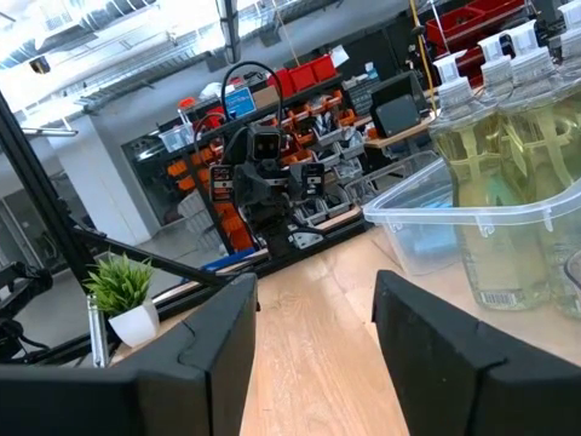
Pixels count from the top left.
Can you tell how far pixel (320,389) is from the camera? Maybe 0.39 m.
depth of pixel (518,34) 0.31 m from the camera.
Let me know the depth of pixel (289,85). 2.36 m from the camera.
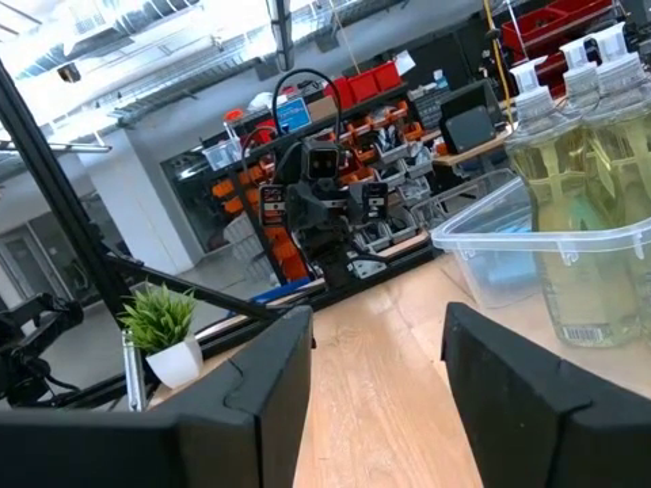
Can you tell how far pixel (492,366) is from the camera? Maybe 0.08 m.
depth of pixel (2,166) 4.45 m from the camera.
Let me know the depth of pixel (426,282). 0.68 m from the camera.
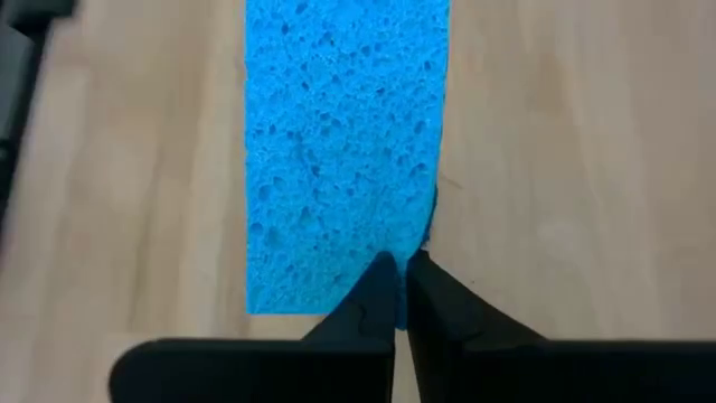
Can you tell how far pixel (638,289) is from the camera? Maybe 0.15 m.
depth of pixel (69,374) 0.20 m from the camera.
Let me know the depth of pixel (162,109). 0.22 m from the camera.
